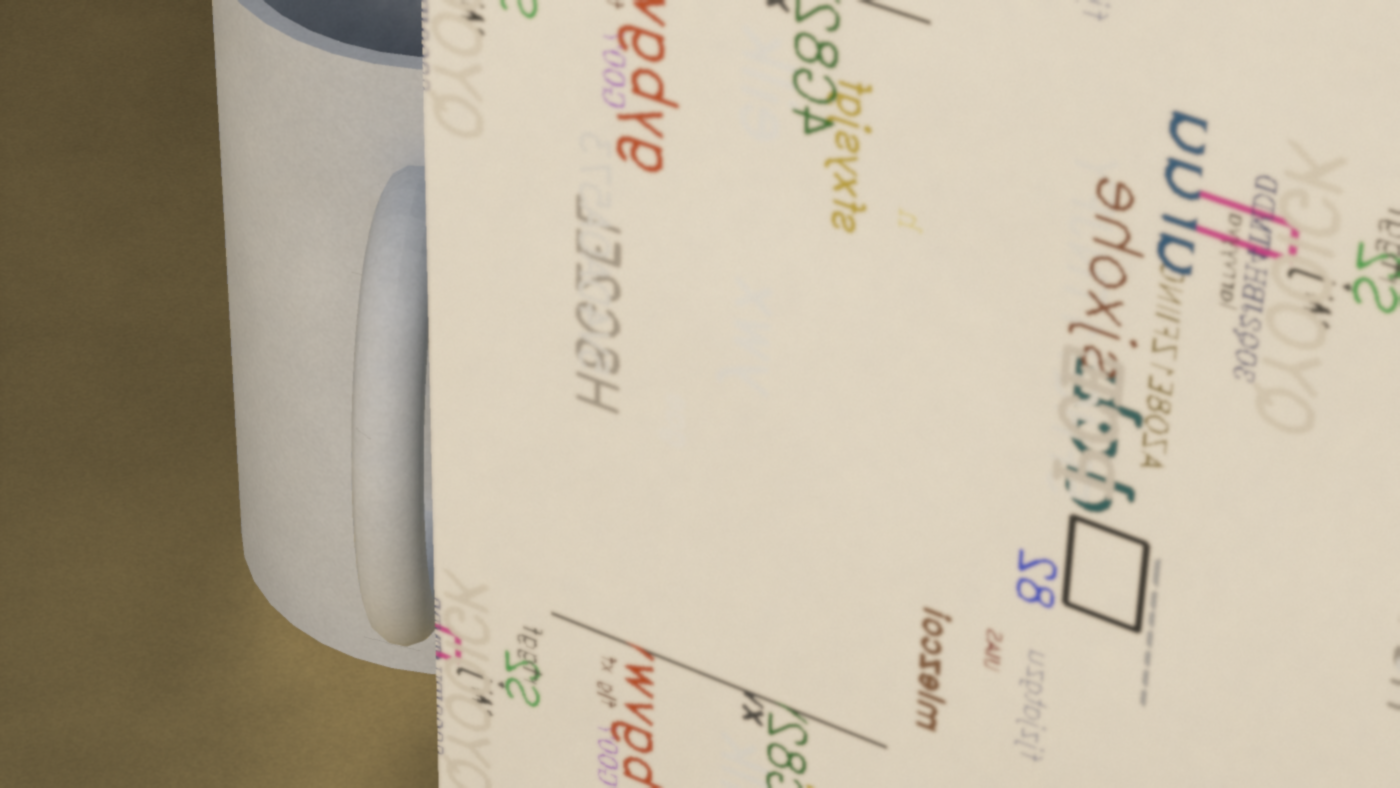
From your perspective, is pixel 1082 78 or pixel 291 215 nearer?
pixel 1082 78

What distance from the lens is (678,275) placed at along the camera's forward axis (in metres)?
0.42

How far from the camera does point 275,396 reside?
0.69 m

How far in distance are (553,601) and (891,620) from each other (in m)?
0.04

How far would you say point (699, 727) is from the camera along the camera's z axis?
1.492ft

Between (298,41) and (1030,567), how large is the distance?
0.811 ft

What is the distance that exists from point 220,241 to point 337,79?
0.15 meters

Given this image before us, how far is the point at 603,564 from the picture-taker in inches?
17.68

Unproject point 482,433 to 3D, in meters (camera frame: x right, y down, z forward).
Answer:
(-0.021, 0.004, 0.448)

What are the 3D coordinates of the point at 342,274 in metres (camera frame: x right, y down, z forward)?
(-0.051, -0.017, 0.664)

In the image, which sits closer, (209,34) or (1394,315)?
(1394,315)

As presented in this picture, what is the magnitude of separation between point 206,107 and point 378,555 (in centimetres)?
19.7

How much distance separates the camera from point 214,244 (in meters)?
0.79

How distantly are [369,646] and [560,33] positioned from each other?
0.30 meters

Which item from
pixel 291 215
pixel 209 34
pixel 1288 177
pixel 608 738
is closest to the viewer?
pixel 1288 177

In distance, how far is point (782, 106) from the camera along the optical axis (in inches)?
15.93

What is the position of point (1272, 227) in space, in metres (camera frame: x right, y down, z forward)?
(0.047, -0.014, 0.384)

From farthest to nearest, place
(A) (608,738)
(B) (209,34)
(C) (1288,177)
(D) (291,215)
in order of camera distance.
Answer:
(B) (209,34) > (D) (291,215) > (A) (608,738) > (C) (1288,177)

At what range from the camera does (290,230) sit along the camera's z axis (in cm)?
66.5

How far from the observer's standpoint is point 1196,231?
38.8cm

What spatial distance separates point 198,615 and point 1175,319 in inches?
13.59

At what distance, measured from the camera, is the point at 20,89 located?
2.712 feet

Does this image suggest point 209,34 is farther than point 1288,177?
Yes
